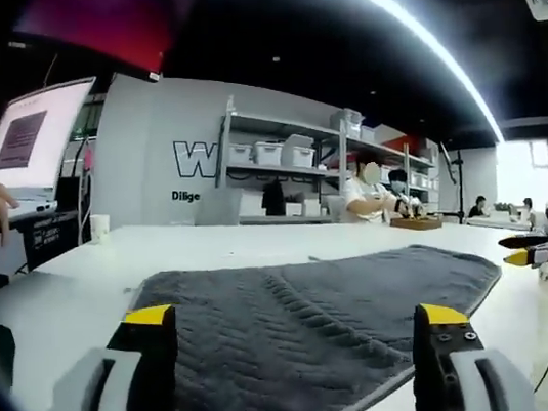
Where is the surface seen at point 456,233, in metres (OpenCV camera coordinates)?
(0.985, 0.142, 0.864)

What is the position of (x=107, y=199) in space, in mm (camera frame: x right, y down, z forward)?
(-1988, -95, 2008)

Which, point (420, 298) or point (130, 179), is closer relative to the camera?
point (420, 298)

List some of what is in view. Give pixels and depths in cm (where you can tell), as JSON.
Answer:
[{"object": "white table", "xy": [85, 276]}, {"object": "paper cup", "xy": [98, 229]}, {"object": "dark grey towel", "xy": [310, 312], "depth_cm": 23.4}, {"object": "monitor", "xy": [34, 137]}]

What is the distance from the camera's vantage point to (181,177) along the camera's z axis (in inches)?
101.01

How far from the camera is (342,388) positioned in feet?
0.36

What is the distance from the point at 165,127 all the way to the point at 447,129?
544.9 cm

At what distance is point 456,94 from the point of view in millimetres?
2311

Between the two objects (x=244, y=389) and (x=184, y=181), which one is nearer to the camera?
(x=244, y=389)

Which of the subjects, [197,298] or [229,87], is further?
[229,87]

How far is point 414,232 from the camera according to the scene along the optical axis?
3.225 ft

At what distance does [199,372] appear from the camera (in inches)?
5.06

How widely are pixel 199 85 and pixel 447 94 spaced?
3.92 m

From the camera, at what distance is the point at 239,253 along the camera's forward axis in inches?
21.18

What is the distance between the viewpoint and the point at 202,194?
204.4cm

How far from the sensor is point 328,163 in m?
3.30

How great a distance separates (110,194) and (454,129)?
20.894ft

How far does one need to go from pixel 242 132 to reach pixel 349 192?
172.5cm
